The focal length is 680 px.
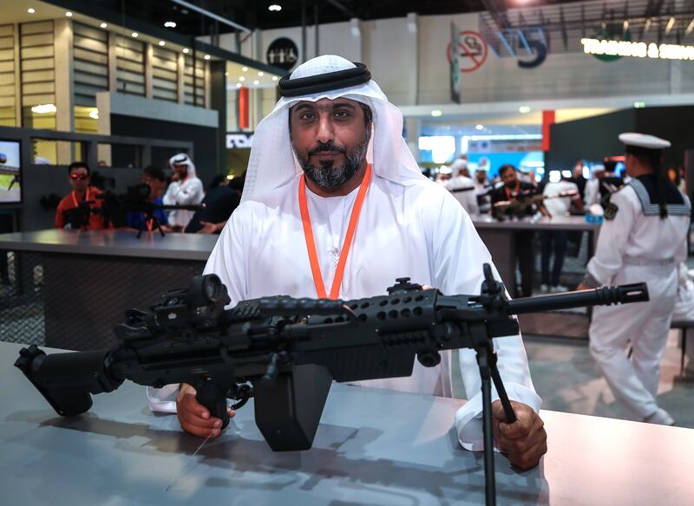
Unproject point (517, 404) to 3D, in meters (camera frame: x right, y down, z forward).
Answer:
(0.28, 0.25, 1.10)

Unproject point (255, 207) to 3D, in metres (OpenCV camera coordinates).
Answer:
(-0.25, -0.12, 1.82)

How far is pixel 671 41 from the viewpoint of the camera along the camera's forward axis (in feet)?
50.1

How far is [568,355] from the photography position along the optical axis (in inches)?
212

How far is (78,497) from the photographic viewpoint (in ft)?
3.27

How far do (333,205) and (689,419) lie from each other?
10.3 feet

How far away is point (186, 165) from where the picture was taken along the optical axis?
26.0 ft

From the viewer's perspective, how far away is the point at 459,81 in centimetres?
1820

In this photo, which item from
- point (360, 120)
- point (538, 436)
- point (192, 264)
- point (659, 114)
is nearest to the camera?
point (538, 436)

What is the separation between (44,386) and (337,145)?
85cm

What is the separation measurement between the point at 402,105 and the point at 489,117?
2622 mm

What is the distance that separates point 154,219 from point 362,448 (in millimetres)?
3667

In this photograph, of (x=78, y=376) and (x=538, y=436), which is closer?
(x=538, y=436)

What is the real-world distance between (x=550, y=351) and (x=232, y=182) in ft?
11.8

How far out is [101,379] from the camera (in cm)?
123

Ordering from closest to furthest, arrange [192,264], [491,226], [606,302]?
[606,302] < [192,264] < [491,226]

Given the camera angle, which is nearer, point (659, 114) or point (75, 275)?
point (75, 275)

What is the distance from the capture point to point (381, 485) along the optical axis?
1.01 meters

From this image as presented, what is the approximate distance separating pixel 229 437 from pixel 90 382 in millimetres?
283

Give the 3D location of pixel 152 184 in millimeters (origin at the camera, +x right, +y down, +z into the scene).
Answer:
(-1855, -657, 6438)

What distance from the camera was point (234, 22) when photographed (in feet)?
40.6

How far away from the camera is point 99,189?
6.20 meters

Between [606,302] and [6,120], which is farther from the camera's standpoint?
[6,120]
